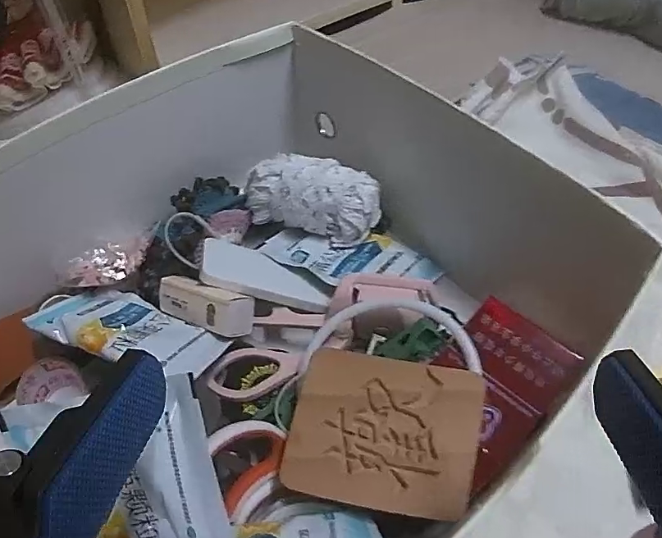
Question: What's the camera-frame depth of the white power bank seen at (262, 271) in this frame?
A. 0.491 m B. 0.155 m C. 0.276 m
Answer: C.

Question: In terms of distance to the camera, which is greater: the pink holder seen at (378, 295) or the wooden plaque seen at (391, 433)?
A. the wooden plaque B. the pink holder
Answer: B.

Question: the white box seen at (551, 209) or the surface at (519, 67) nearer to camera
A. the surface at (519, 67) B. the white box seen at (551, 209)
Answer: B.

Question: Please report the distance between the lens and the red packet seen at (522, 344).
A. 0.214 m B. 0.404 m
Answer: A.

